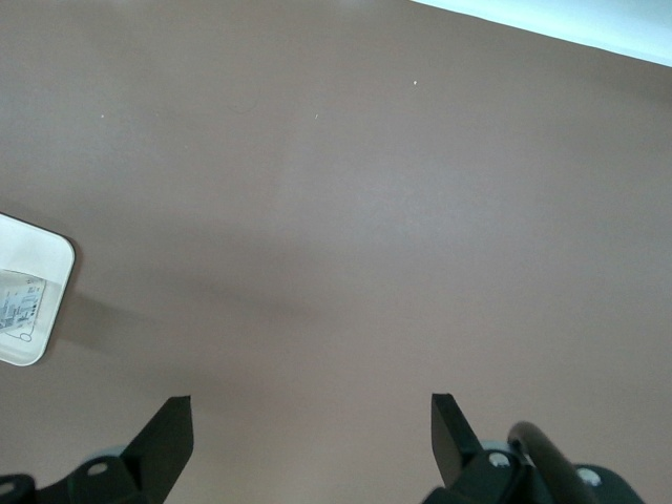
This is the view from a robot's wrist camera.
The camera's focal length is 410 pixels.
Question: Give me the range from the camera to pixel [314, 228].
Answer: 62.3 cm

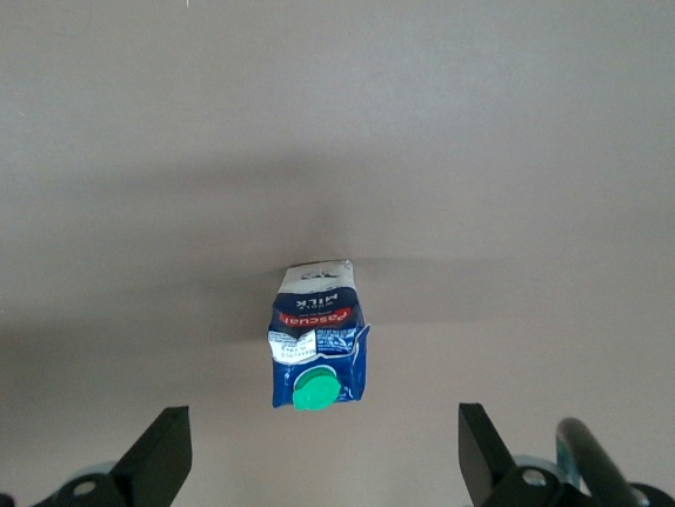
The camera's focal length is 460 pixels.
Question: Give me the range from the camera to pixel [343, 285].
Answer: 41.0 cm

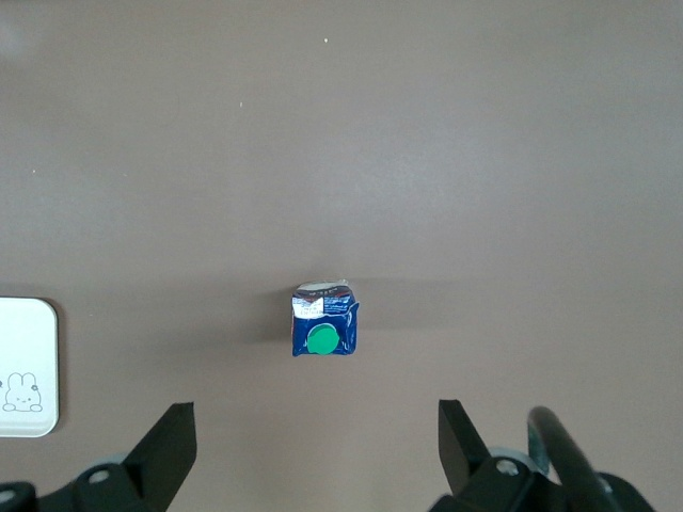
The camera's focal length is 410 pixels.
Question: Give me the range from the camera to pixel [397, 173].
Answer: 61.8 cm

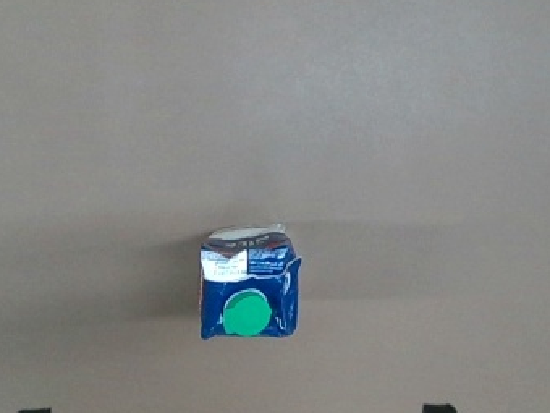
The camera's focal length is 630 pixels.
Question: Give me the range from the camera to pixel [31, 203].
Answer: 63.4 cm

